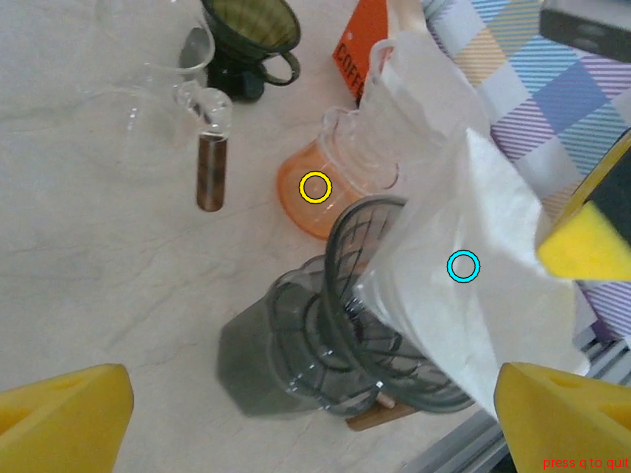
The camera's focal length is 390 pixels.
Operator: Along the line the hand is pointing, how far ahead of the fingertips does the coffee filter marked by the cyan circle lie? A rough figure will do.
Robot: About 71mm.
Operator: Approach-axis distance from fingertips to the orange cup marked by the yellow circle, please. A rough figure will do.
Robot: About 274mm.
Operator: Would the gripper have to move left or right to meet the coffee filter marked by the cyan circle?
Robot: Right.
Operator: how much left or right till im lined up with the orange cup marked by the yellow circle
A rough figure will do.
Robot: 6mm right.
